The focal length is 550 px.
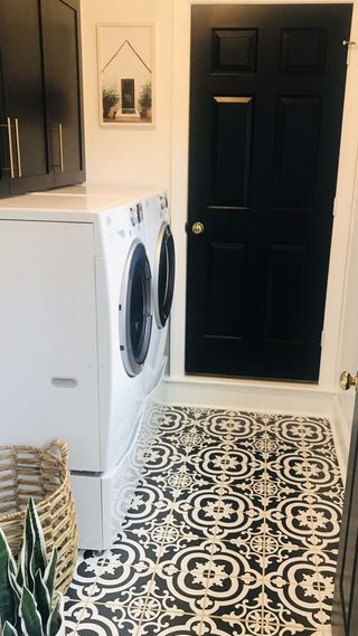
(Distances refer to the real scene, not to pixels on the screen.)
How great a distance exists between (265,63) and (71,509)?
7.50 feet

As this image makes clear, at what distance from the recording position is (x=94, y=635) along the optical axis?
1673 mm

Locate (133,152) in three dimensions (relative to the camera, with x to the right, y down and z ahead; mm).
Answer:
(-239, -878, 2931)

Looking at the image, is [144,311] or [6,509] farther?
[144,311]

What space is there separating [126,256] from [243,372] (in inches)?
58.9

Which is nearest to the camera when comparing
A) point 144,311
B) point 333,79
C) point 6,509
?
point 6,509

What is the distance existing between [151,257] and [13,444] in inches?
36.5

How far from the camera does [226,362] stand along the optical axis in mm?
3191

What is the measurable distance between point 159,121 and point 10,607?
233 cm

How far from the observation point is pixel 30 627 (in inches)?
52.3

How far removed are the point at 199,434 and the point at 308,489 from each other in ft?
2.20

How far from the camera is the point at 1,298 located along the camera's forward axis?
1.76m

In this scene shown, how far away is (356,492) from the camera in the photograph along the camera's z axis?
138 centimetres

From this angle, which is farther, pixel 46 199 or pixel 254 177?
pixel 254 177

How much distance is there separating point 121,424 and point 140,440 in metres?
0.41

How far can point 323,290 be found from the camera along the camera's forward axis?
9.79 ft

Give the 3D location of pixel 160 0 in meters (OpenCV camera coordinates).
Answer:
(-0.09, -1.57, 2.72)

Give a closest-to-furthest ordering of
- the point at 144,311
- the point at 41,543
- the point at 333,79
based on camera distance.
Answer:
the point at 41,543 < the point at 144,311 < the point at 333,79

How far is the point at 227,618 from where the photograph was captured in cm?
173

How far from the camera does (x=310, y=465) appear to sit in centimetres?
261

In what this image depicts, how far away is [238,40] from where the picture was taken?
2750 mm

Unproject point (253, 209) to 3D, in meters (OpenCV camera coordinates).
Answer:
(0.40, -0.58, 2.94)

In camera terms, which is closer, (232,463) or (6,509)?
(6,509)
